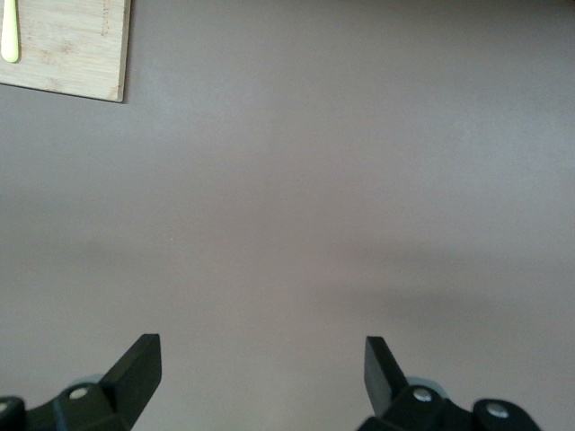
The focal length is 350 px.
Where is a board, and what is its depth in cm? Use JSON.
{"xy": [73, 39], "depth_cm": 51.0}
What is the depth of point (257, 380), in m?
0.613
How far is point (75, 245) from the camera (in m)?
0.577
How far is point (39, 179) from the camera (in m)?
0.559
